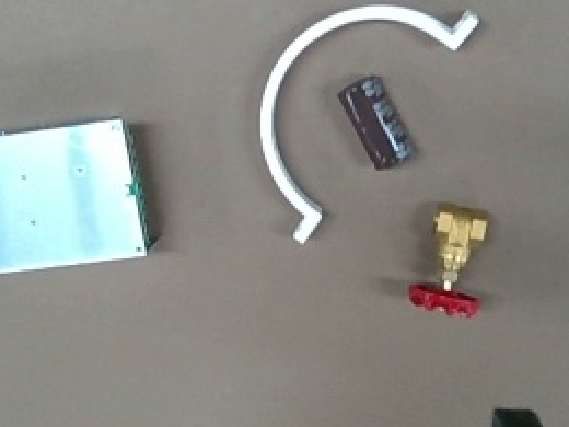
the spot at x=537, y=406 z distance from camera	26 inches
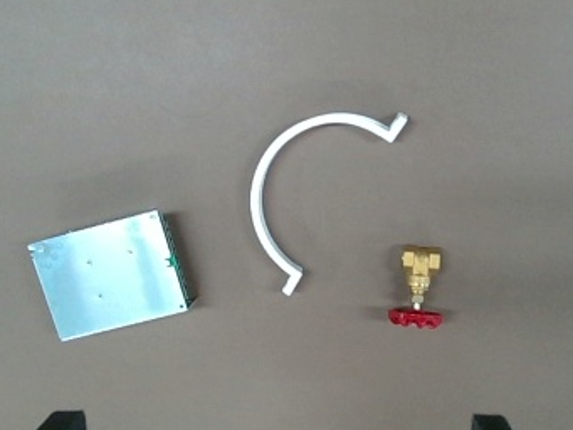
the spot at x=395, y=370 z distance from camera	25 inches
